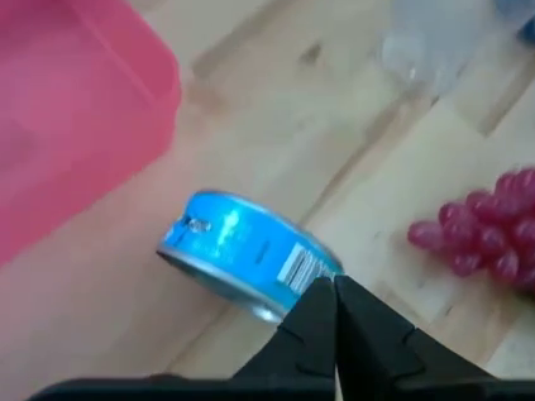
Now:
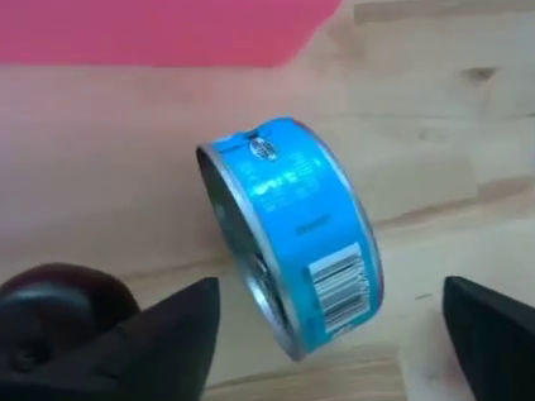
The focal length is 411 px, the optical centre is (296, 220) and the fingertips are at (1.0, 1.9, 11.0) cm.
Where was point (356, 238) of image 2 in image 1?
[294, 240]
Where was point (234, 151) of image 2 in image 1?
[182, 238]
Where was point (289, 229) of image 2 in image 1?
[250, 265]
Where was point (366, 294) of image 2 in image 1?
[326, 268]
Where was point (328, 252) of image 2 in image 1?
[283, 261]
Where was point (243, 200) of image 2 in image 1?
[209, 268]
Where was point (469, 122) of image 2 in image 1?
[326, 93]
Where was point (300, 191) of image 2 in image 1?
[240, 237]
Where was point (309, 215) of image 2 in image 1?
[256, 248]
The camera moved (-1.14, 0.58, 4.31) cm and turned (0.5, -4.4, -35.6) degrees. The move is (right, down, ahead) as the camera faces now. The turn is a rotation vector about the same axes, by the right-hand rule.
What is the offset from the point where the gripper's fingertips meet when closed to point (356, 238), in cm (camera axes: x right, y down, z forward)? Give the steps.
In image 1: (294, 240)
Lens distortion: small
Corrected for the turn = (294, 240) rotated by (-0.5, 4.4, 35.6) degrees = (311, 248)
Parallax in x = 311 - 356 = -45 px
Pixels from centre = 311 - 296 = 15 px
Depth = (focal length * move right - pixels from centre * move ahead) / parallax = (411 * (-1.14) - 15 * 4.31) / (-45) = (-468.54 - 64.65) / (-45) = -533.19 / (-45) = 11.8 cm
Right of the camera = (x - centre x) * depth / focal length = (356 - 296) * 11.8 / 411 = 1.7 cm
Down from the camera = (y - centre y) * depth / focal length = (238 - 220) * 11.8 / 411 = 0.5 cm
From the fingertips = (right, down, depth) - fingertips = (1.7, 0.5, 11.8) - (1.0, 1.9, 11.0) = (0.7, -1.4, 0.8) cm
If I closed now, would that point be between the fingertips? maybe
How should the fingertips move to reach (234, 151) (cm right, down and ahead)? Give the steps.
In image 1: (182, 238)
Lens distortion: small
Corrected for the turn = (182, 238) rotated by (-0.5, 4.4, 35.6) degrees = (223, 182)
Parallax in y = 182 - 151 = 31 px
Pixels from centre = 182 - 220 = -38 px
Depth = (focal length * move down - pixels from centre * move ahead) / parallax = (411 * 0.58 - (-38) * 4.31) / 31 = (238.38 - (-163.78)) / 31 = 402.16 / 31 = 13.0 cm
Right of the camera = (x - centre x) * depth / focal length = (234 - 296) * 13.0 / 411 = -2.0 cm
Down from the camera = (y - centre y) * depth / focal length = (151 - 220) * 13.0 / 411 = -2.2 cm
From the fingertips = (right, down, depth) - fingertips = (-2.0, -2.2, 13.0) - (1.0, 1.9, 11.0) = (-3.0, -4.1, 2.0) cm
If I closed now, would that point be between the fingertips? no
